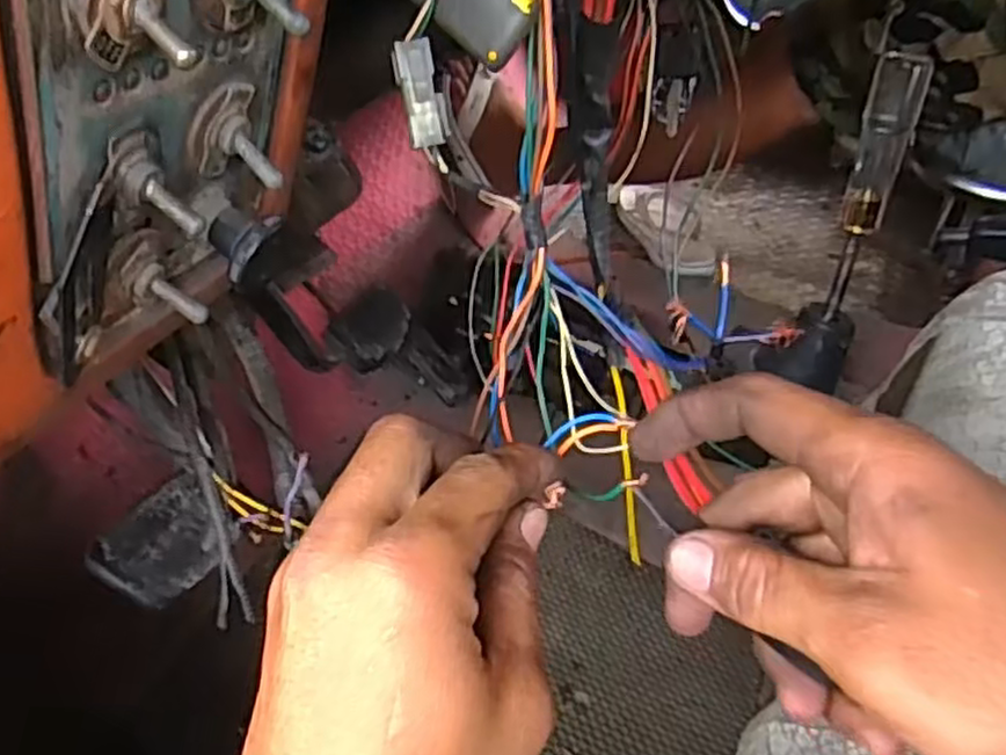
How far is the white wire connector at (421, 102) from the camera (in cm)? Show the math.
Edges: (403, 40), (432, 154)
True span ~ 3.9 cm
Apparent span = sqrt((432 - 403)**2 + (154 - 40)**2) = 118 px
Focal length ~ 820 px
Distance = focal length * true span / apparent span = 820 * 3.9 / 118 = 27.1 cm
